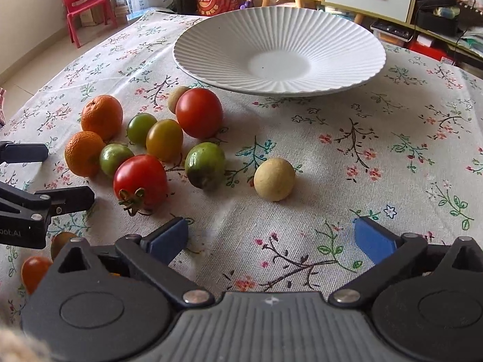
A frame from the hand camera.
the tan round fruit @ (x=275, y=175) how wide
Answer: Something like 2.4 cm.
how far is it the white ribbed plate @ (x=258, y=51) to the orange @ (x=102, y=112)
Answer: About 17.7 cm.
